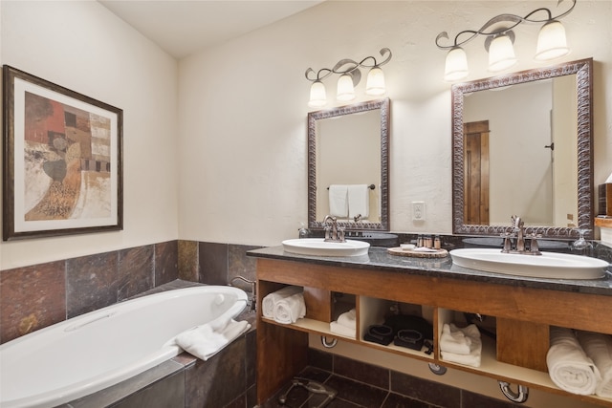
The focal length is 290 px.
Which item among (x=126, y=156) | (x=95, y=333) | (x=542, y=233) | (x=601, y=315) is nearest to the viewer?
(x=601, y=315)

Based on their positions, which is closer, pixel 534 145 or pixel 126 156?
pixel 534 145

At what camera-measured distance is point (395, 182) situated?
5.72ft

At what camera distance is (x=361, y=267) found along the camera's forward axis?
1.26 meters

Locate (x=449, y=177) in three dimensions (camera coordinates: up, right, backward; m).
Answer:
(0.15, 0.80, -1.59)

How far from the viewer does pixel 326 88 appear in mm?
1971

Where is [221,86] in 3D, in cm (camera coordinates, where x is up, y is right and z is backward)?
(100, -72, -243)

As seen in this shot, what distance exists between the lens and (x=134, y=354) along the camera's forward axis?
1.82 m

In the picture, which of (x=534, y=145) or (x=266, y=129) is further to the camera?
(x=266, y=129)

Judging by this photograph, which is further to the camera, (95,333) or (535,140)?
(95,333)

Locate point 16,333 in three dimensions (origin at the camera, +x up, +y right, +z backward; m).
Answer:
(-0.69, -1.54, -1.53)

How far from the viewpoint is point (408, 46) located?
1.71 meters

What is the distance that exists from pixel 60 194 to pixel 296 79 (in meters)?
1.70

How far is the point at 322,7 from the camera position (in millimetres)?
1980

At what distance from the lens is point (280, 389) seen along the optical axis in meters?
1.75

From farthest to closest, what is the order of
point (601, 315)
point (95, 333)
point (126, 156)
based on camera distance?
point (126, 156) > point (95, 333) > point (601, 315)

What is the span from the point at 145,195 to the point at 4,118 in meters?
0.97

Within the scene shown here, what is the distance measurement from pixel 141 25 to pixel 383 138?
6.79 feet

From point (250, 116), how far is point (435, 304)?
1.85 metres

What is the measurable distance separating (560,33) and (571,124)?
0.41 metres

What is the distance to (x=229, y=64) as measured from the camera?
240 cm

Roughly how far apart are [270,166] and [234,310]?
1043 millimetres

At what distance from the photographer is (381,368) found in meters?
1.75
